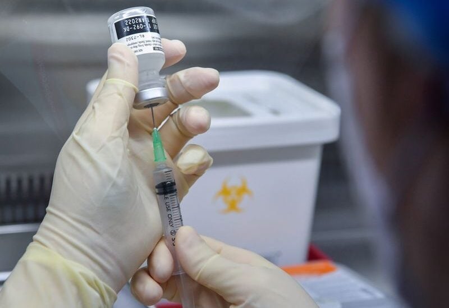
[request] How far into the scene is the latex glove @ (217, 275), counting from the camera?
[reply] 48.8cm.
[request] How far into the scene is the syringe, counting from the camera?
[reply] 49.9cm.
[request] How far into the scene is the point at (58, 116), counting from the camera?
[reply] 72.8cm.
